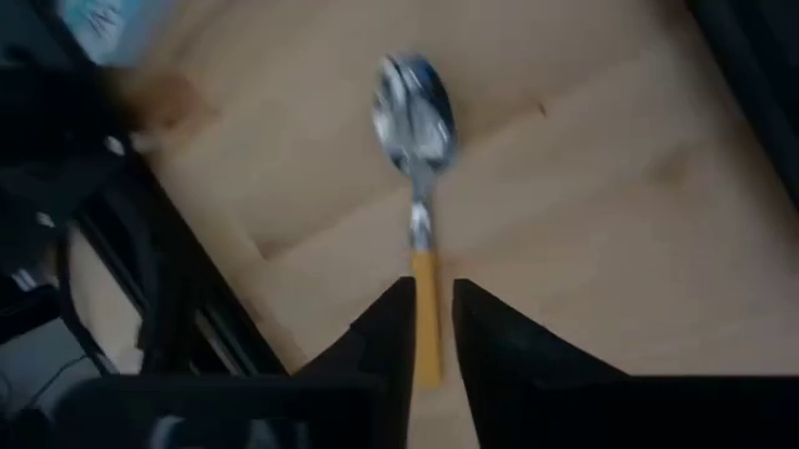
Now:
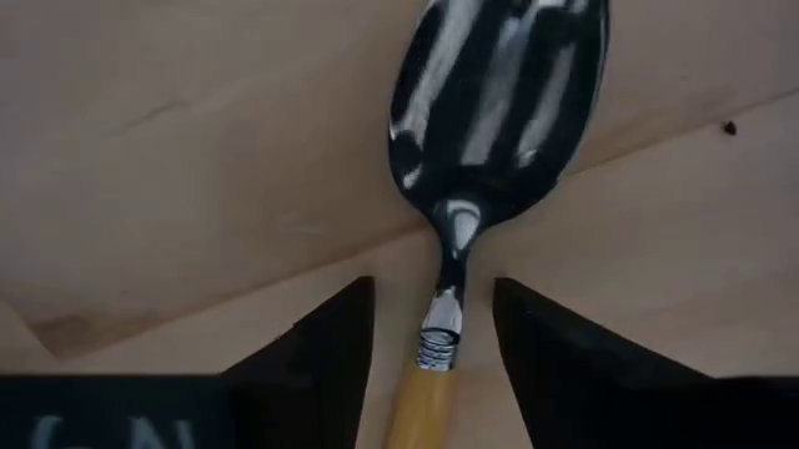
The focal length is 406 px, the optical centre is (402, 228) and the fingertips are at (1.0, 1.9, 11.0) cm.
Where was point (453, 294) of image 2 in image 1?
[421, 211]
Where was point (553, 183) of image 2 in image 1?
[450, 155]
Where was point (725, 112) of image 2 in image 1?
[539, 98]
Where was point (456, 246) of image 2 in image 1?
[420, 188]
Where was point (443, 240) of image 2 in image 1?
[413, 184]
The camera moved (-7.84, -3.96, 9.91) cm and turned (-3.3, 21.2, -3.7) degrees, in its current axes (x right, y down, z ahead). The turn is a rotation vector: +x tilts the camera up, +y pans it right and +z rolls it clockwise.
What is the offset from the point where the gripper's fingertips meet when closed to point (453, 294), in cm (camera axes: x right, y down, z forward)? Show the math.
Match in image 1: (421, 211)
Lens distortion: small
With the camera's turn undone = (421, 211) rotated by (3.3, -21.2, 3.7) degrees = (268, 182)
Shift in x = 268 - 453 = -185 px
Pixels from centre = 268 - 402 = -134 px
Depth = (focal length × move right - pixels from centre × move ahead) / shift = (406 × (-7.84) - (-134) × 9.91) / (-185) = (-3183.04 - (-1327.94)) / (-185) = -1855.1 / (-185) = 10.0 cm
Right of the camera = (x - centre x) × depth / focal length = (453 - 402) × 10.0 / 406 = 1.3 cm
Down from the camera = (y - centre y) × depth / focal length = (294 - 228) × 10.0 / 406 = 1.6 cm
From the fingertips = (right, down, depth) - fingertips = (1.3, 1.6, 10.0) - (1.0, 1.9, 11.0) = (0.3, -0.3, -1.0) cm
Between the fingers? yes
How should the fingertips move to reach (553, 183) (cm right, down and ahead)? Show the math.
Match in image 1: (450, 155)
Lens distortion: small
With the camera's turn undone = (450, 155) rotated by (3.3, -21.2, 3.7) degrees = (303, 127)
Shift in x = 303 - 553 = -250 px
Pixels from centre = 303 - 402 = -99 px
Depth = (focal length × move right - pixels from centre × move ahead) / shift = (406 × (-7.84) - (-99) × 9.91) / (-250) = (-3183.04 - (-981.09)) / (-250) = -2201.95 / (-250) = 8.8 cm
Right of the camera = (x - centre x) × depth / focal length = (553 - 402) × 8.8 / 406 = 3.3 cm
Down from the camera = (y - centre y) × depth / focal length = (183 - 228) × 8.8 / 406 = -1.0 cm
From the fingertips = (right, down, depth) - fingertips = (3.3, -1.0, 8.8) - (1.0, 1.9, 11.0) = (2.3, -2.9, -2.2) cm
Between the fingers? no
